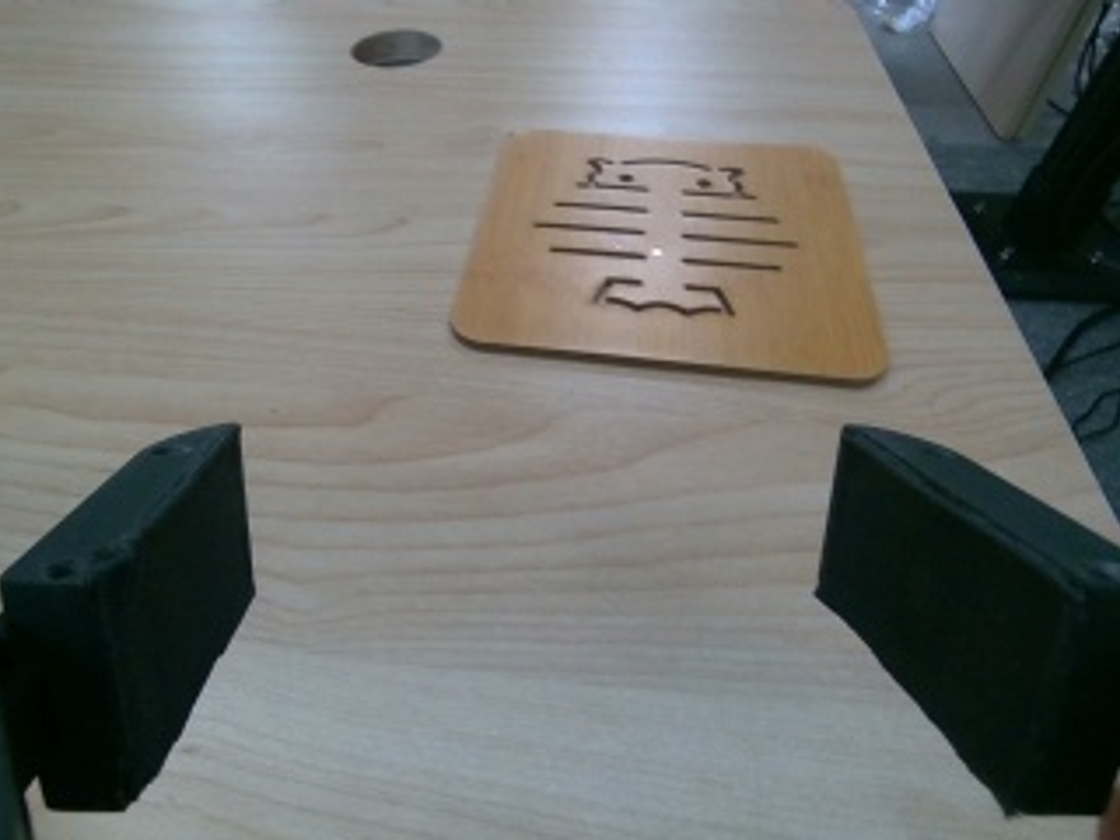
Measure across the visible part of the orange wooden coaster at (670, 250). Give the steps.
Actual size: about 13.8 cm
Edge pixels: (478, 232), (861, 267)
Size in pixels = sqrt((861 - 478)^2 + (267 - 232)^2) = 385 px
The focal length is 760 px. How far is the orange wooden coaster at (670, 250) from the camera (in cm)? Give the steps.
Depth = focal length * actual size / size in pixels = 760 * 13.8 / 385 = 27.2 cm
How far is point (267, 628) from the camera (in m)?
0.188
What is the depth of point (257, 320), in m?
0.265
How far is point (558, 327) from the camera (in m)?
0.252
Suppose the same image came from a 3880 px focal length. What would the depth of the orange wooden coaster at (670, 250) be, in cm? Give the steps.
Depth = focal length * actual size / size in pixels = 3880 * 13.8 / 385 = 139.1 cm
